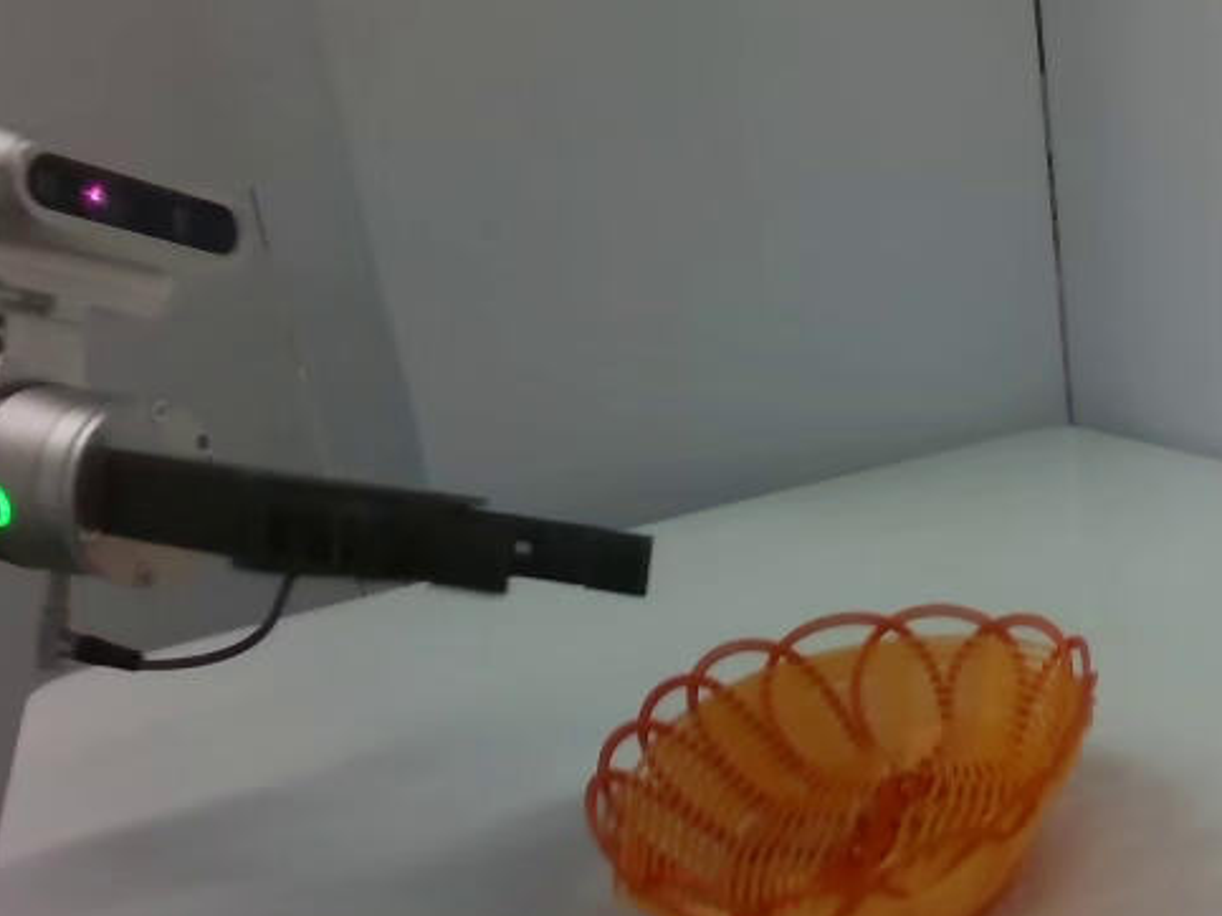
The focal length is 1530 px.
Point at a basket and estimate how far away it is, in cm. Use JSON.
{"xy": [853, 798], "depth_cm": 46.5}
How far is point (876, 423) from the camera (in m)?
0.94
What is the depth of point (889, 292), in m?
0.91
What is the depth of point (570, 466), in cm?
88.8
